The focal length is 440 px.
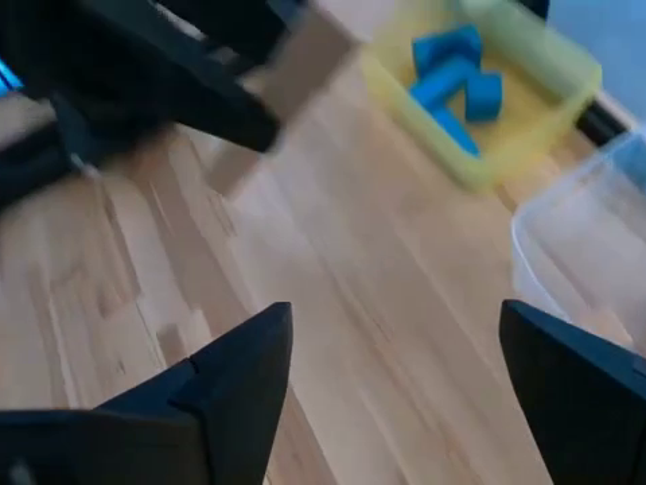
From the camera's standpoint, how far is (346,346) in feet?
1.118

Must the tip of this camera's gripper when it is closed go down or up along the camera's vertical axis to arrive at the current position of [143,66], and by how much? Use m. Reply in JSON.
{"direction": "up", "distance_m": 0.074}

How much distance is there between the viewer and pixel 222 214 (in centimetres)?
42.0

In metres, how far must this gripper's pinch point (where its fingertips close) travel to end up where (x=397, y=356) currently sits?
0.234

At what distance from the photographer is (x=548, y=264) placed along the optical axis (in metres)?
0.328

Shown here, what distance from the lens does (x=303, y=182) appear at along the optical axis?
41.3 cm

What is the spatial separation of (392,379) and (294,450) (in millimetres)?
88

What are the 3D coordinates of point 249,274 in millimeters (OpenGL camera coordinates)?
(-63, -28, -388)

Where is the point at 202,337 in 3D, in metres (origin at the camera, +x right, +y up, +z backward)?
(-0.100, -0.080, -0.374)

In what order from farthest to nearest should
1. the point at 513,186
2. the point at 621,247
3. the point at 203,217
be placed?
1. the point at 203,217
2. the point at 513,186
3. the point at 621,247

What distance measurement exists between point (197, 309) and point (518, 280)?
0.268 metres

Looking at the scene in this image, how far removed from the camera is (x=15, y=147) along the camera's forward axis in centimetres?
50.0

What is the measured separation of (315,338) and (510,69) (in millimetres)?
307

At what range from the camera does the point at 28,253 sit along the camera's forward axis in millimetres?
457

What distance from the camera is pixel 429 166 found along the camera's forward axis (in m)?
0.389

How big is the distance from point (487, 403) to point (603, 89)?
293 mm

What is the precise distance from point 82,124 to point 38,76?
1.200 ft

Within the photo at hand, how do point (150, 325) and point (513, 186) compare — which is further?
point (150, 325)

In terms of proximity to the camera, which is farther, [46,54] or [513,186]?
[513,186]

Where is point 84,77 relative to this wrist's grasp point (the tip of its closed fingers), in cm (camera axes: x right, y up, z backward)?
(-9.6, 7.2, -3.8)

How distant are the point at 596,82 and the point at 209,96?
12.42 inches

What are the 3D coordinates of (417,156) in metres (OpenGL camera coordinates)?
(0.088, 0.079, -0.396)

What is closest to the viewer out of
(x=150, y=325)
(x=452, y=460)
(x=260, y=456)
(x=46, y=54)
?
(x=260, y=456)

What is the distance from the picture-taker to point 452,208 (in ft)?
1.203

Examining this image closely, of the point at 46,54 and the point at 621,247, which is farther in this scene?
the point at 621,247

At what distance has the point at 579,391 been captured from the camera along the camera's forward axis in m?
0.070

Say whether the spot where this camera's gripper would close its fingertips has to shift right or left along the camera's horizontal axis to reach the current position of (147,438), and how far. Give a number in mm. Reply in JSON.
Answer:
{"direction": "left", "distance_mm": 39}
